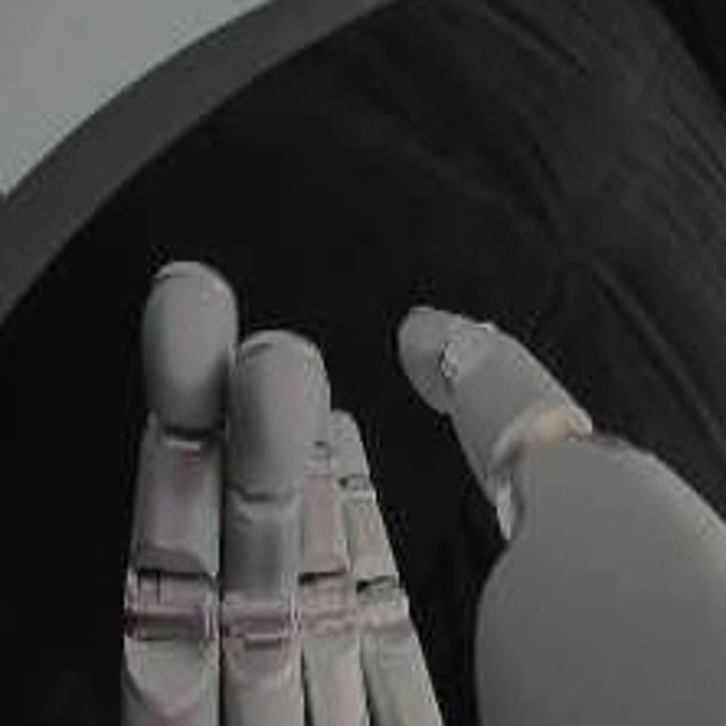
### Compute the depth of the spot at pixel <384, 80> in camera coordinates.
0.953 metres

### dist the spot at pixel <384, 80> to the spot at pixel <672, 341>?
0.902 metres

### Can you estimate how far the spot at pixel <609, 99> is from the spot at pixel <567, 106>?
0.293 metres

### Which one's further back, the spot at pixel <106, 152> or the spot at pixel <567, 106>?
the spot at pixel <567, 106>

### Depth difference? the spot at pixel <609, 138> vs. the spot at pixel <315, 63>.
0.327 metres

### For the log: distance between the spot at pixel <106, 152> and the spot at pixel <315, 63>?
0.803 metres

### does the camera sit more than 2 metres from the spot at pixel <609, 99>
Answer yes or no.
no

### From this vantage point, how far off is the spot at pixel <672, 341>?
1.019 metres

